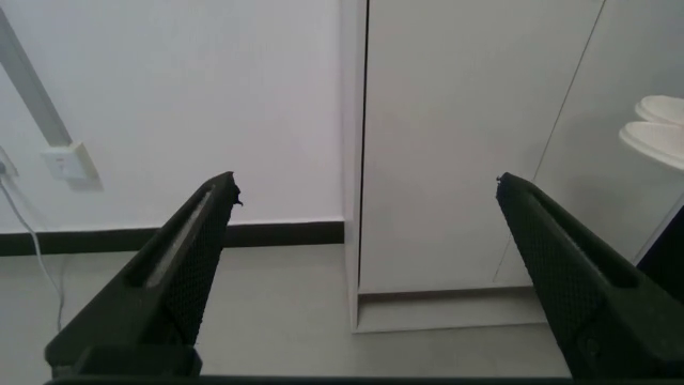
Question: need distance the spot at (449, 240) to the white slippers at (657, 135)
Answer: Taking depth into account, the spot at (449, 240) and the white slippers at (657, 135) are 273 millimeters apart.

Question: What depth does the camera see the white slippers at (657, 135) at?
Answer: The depth at the white slippers at (657, 135) is 221 millimeters.

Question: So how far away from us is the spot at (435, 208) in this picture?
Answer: Looking through the camera, the spot at (435, 208) is about 433 millimeters away.

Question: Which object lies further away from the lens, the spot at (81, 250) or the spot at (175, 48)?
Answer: In this photo, of the spot at (81, 250) and the spot at (175, 48), the more distant one is the spot at (81, 250).

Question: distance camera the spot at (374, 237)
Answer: The spot at (374, 237) has a depth from the camera of 455 millimeters.

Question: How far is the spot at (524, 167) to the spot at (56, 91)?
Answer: Measured point to point, the spot at (524, 167) and the spot at (56, 91) are 685 millimeters apart.

